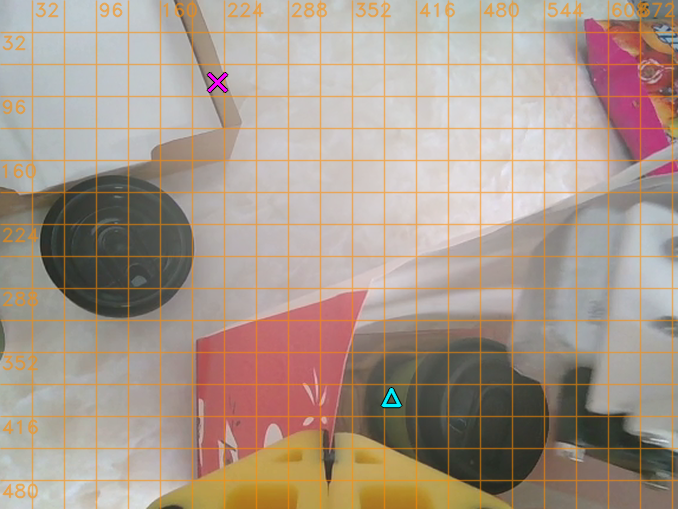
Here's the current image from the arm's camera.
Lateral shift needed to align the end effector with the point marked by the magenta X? 7.9cm to the left
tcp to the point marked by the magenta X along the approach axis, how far approximately 28.6cm
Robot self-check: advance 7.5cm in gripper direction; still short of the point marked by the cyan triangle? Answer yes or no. yes
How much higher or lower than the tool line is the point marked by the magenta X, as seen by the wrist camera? 5.9cm up
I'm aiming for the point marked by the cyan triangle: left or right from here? right
